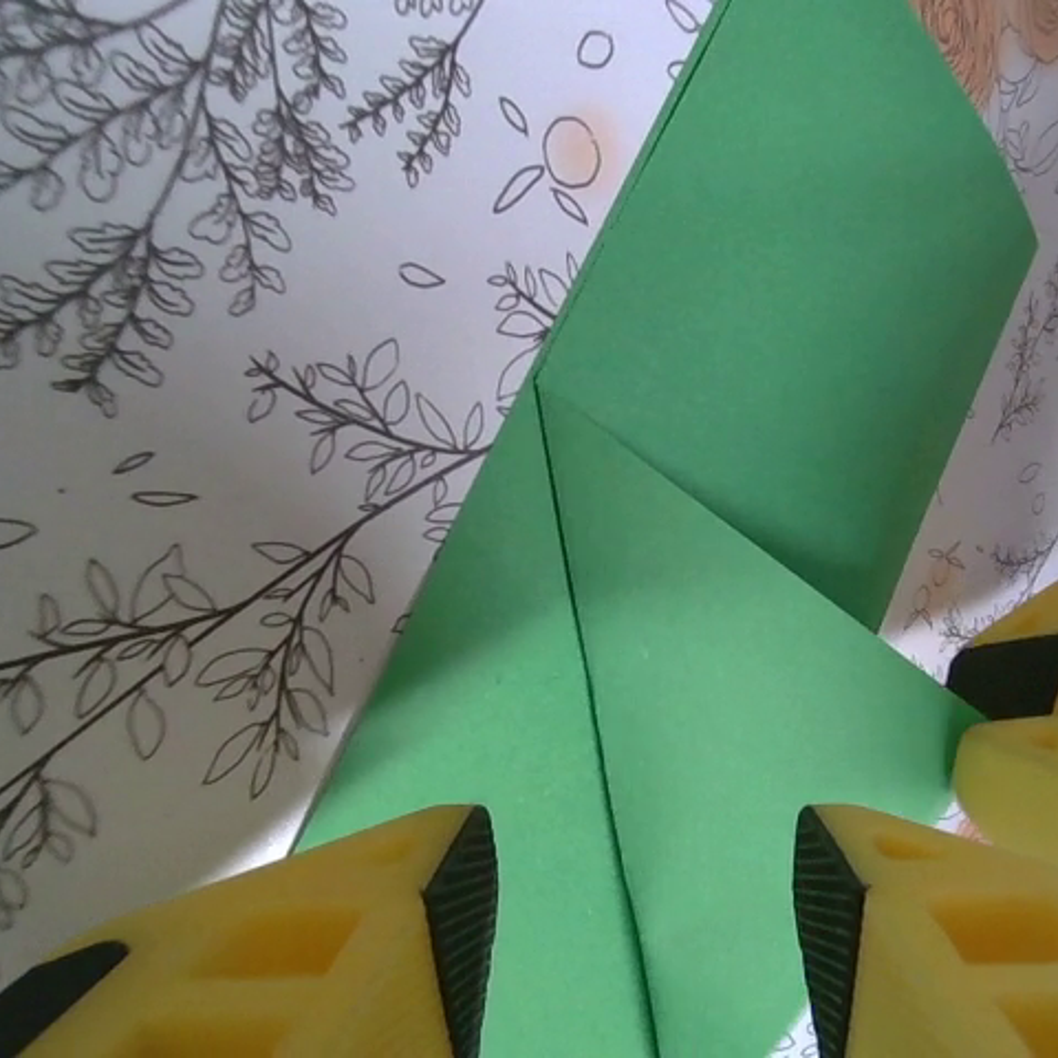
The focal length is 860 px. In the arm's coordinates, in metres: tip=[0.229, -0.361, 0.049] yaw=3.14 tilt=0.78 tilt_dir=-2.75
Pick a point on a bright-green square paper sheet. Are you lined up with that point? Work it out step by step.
Bright-green square paper sheet: at (644, 666)
Spot straight below the gripper: (483, 752)
Gap right in the image ≈ 0.027 m
Gap up in the image ≈ 0.007 m
Image right, in the arm's axes = (cos(yaw), sin(yaw)) = (cos(3.14), sin(3.14)) = (-1.000, 0.002)
Image up, in the arm's axes = (-sin(yaw), cos(yaw)) = (-0.002, -1.000)
Move = gap right × image right + gap up × image up = 0.027 × (-1.000, 0.002) + 0.007 × (-0.002, -1.000) = (-0.027, -0.007) m
Target = tip + move = (0.229, -0.361) + (-0.027, -0.007) = (0.202, -0.368) m
Distance to move = √((-0.027)² + (-0.007)²) = 0.028 m
Lined up (within 0.02 m)? 0.028 ≥ 0.02, so no
